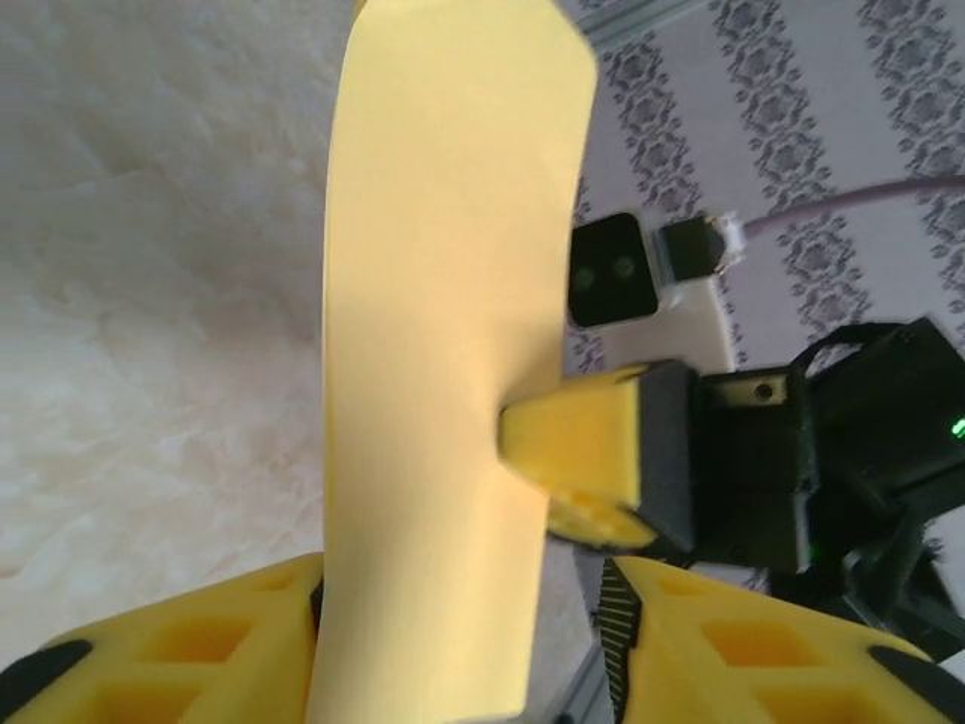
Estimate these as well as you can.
To point my fingers straight at the paper at pixel (445, 332), up or down in my image?
[1] up
[2] down
1
How far must the jaws travel forward to reach the level of the paper at pixel (445, 332)?
[1] 3.1cm
[2] 6.4cm
2
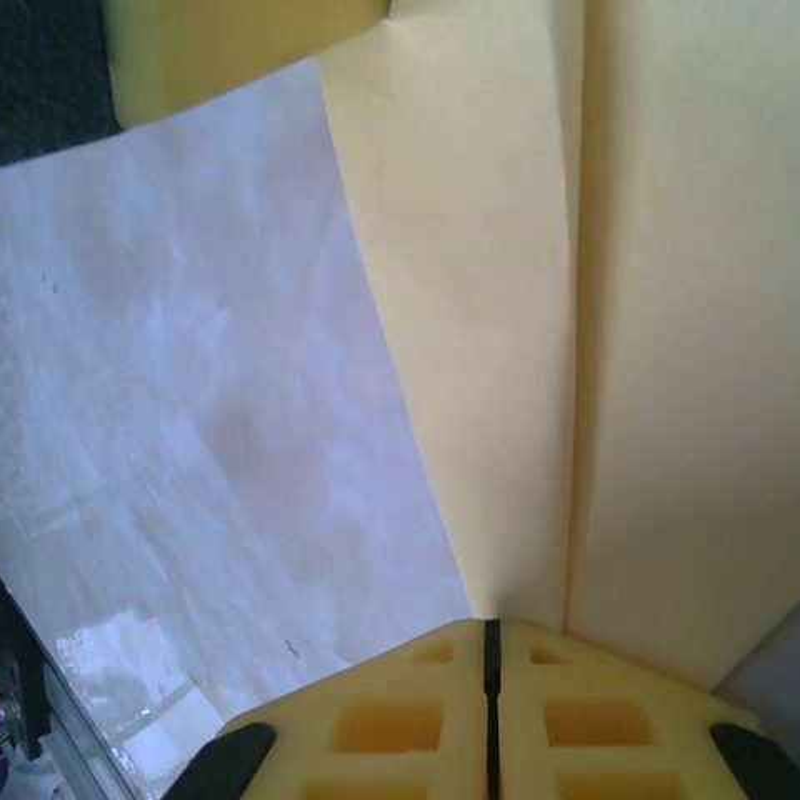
To point my fingers straight at the paper at pixel (760, 334), up or down in my image?
[1] down
[2] up
2
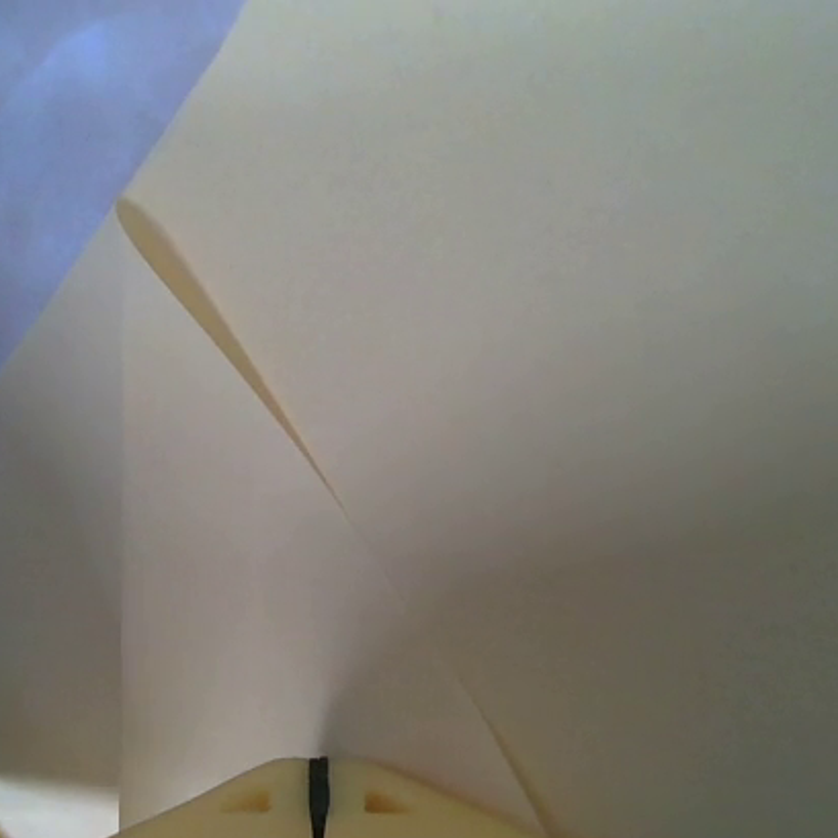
To point my fingers straight at the paper at pixel (523, 412), up or down in my image?
[1] up
[2] down
1
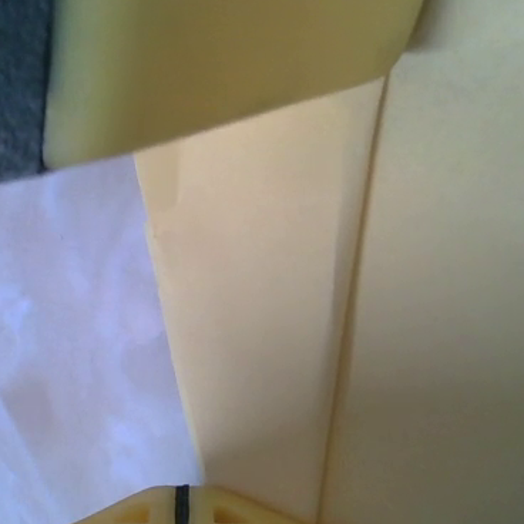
To point my fingers straight at the sheet at pixel (439, 315), up or down in my image?
[1] up
[2] down
1
